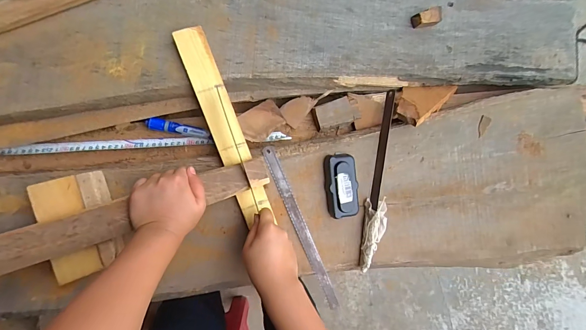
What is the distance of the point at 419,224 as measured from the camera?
556mm

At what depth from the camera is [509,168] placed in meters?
0.573

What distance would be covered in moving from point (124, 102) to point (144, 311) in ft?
1.064

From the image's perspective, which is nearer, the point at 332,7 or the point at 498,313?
the point at 332,7

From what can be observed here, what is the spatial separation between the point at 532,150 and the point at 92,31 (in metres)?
0.779

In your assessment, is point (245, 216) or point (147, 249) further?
point (245, 216)

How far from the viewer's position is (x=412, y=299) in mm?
1232

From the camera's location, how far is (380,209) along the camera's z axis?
0.530 meters

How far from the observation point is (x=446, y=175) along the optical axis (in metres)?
0.561

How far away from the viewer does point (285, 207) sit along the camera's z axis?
20.69 inches

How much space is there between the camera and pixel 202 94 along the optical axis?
1.602ft

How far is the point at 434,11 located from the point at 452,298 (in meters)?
1.142

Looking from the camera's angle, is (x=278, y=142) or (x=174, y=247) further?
(x=278, y=142)

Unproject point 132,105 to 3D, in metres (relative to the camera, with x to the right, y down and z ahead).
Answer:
(-0.260, -0.096, 0.504)

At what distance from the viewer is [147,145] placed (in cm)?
53.1

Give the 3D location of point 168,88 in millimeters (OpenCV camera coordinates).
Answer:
(-197, -122, 495)

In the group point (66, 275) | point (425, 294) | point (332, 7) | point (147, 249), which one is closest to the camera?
point (147, 249)

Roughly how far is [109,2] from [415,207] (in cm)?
60.7

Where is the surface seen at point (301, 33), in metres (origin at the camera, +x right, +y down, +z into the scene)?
(0.015, -0.222, 0.526)

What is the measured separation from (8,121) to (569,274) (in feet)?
6.006

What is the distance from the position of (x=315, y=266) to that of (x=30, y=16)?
1.923 ft

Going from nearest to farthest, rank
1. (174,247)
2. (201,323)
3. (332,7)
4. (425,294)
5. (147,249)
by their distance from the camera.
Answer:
(147,249) → (174,247) → (332,7) → (201,323) → (425,294)

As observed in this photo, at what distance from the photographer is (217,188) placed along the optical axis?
468 mm
